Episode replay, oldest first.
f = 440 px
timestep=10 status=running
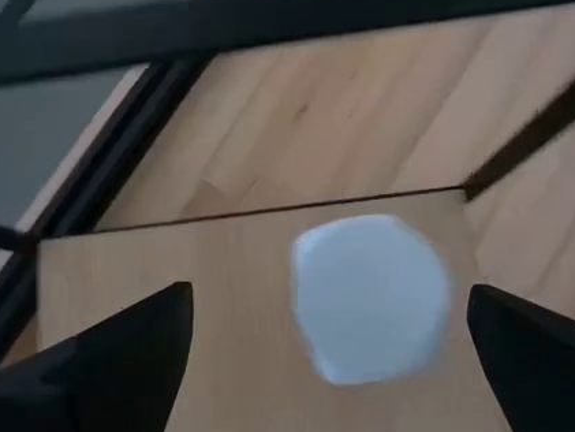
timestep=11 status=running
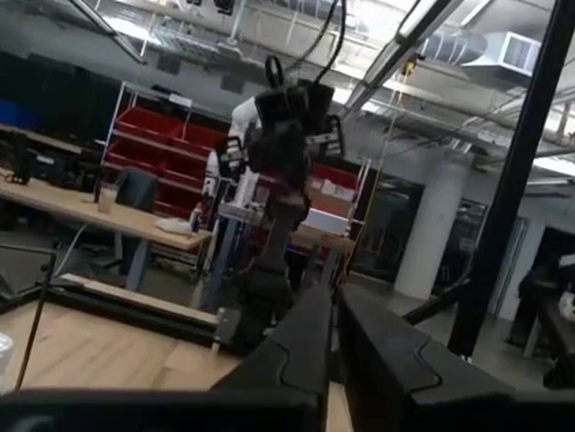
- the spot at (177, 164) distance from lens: 483.2 centimetres
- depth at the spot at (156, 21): 478.9 centimetres
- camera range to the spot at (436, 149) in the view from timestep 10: 24.4 centimetres
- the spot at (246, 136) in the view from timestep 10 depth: 25.6 centimetres
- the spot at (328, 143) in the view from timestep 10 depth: 25.1 centimetres
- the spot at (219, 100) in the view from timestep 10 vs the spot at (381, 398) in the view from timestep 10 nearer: the spot at (381, 398) in the view from timestep 10
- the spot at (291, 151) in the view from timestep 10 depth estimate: 25.1 centimetres
